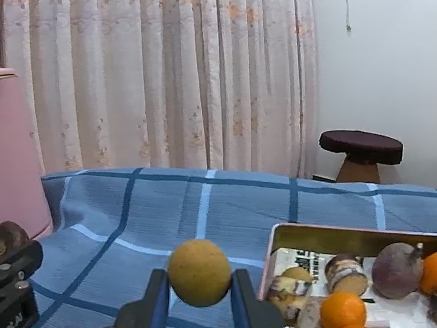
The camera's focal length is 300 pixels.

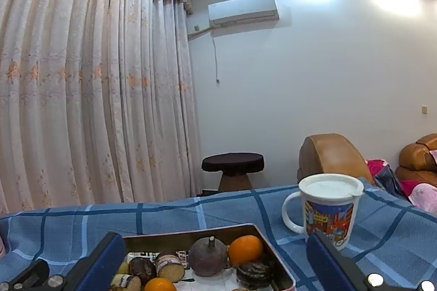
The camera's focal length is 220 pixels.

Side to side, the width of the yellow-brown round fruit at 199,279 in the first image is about 0.03 m.
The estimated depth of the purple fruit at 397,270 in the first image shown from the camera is 0.21 m.
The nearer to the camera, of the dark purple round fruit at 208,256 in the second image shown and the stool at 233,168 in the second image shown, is the dark purple round fruit.
